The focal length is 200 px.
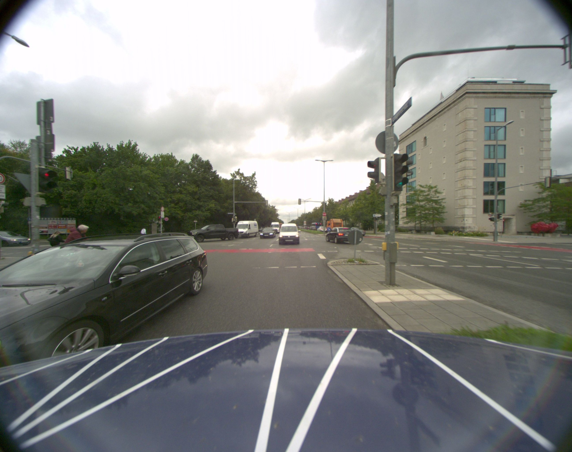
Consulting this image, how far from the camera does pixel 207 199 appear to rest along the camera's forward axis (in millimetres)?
39169

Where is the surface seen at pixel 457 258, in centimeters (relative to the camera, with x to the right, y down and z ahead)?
(913, 163, 1074)

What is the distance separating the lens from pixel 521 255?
12.9m

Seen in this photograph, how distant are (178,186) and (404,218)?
44463 mm

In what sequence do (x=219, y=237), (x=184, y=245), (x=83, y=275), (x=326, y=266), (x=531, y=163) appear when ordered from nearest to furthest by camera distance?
(x=83, y=275)
(x=184, y=245)
(x=326, y=266)
(x=219, y=237)
(x=531, y=163)

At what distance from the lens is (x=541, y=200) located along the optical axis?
2893 cm

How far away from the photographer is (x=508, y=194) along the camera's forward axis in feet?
102

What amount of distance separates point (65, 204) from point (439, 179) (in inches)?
2248

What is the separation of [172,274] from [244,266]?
4.92 m

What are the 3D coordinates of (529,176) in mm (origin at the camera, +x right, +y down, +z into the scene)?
(37415, -7969, 31070)

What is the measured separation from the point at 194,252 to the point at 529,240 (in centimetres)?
3791

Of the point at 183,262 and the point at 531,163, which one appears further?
the point at 531,163

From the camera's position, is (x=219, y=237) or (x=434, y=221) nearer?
(x=219, y=237)

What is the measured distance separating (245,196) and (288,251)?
31730 millimetres

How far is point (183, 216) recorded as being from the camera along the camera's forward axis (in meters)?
36.9

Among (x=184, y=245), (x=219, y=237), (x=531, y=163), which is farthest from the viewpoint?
(x=531, y=163)

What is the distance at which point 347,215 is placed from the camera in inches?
2188

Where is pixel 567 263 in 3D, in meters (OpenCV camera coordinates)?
(13.88, 1.76, 9.94)

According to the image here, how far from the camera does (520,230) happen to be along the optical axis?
31236 mm

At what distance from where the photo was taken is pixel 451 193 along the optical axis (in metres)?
33.7

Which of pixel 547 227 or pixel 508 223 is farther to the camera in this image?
pixel 508 223

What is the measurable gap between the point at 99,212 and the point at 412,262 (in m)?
34.0

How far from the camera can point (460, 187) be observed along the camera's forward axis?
105 feet
